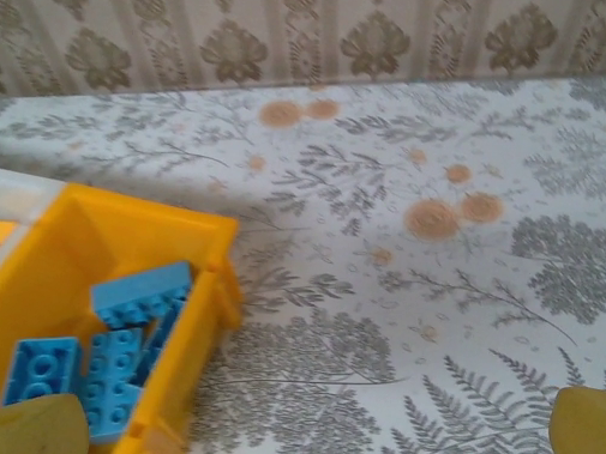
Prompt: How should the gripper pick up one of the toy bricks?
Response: Grip it gently by opposite sides

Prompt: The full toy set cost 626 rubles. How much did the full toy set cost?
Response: The full toy set cost 626 rubles.

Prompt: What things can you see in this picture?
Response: There is a yellow-orange bin holding blue toy bricks, a white surface with a plant print, patterned wallpaper, and two yellowish gripper fingertips.

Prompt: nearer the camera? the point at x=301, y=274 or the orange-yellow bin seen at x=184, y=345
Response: the orange-yellow bin seen at x=184, y=345

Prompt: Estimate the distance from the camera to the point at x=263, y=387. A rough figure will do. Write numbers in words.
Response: twenty-nine centimetres

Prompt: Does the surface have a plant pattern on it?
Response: Yes, it does

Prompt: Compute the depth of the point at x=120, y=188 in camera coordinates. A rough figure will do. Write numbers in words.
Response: forty-one centimetres

